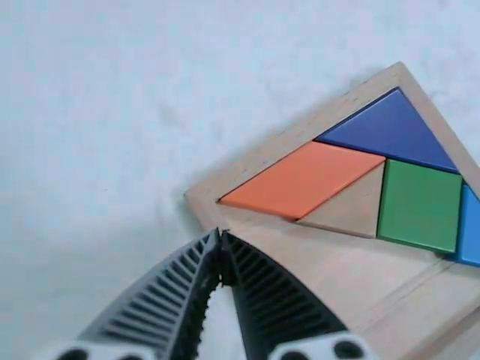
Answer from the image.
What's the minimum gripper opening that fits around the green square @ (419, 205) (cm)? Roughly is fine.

Approximately 3 cm.

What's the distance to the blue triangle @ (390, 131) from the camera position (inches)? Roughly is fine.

Depth: 6 in.

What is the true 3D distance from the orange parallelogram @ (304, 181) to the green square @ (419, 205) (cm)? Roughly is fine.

That's roughly 5 cm.

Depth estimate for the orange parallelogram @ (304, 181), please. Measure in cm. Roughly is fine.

Roughly 14 cm from the viewpoint.

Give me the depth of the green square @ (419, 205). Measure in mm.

Estimated at 146 mm.

